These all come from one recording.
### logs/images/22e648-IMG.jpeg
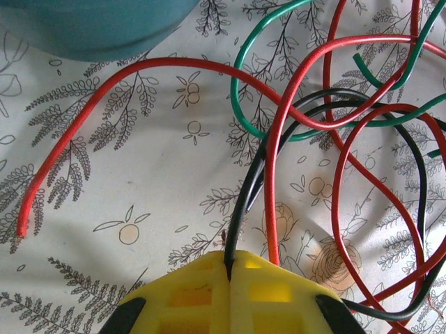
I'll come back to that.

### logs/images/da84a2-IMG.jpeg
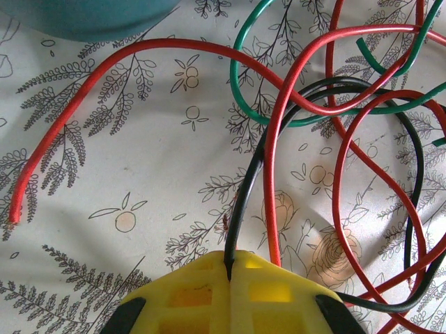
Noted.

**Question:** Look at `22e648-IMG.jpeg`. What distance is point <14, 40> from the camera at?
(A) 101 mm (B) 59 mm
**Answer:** (A) 101 mm

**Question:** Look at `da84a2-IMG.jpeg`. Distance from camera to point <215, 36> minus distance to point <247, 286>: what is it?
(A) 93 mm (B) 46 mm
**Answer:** (B) 46 mm

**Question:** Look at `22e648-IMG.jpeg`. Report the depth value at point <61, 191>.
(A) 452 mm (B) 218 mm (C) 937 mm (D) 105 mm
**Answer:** (D) 105 mm

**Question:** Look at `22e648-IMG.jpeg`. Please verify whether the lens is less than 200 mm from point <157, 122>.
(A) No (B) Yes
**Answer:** (B) Yes

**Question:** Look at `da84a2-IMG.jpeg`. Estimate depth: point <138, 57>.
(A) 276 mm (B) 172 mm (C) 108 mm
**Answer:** (C) 108 mm

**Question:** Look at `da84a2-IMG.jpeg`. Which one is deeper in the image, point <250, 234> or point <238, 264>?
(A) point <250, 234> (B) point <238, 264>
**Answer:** (A) point <250, 234>

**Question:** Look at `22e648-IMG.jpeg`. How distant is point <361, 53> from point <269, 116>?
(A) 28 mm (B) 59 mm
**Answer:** (B) 59 mm

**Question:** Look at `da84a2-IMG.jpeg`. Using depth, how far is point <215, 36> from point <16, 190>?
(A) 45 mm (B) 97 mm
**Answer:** (B) 97 mm

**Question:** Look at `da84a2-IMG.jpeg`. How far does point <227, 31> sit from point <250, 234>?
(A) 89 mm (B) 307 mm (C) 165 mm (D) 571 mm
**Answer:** (A) 89 mm

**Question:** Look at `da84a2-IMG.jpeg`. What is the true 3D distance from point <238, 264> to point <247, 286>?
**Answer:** 12 mm

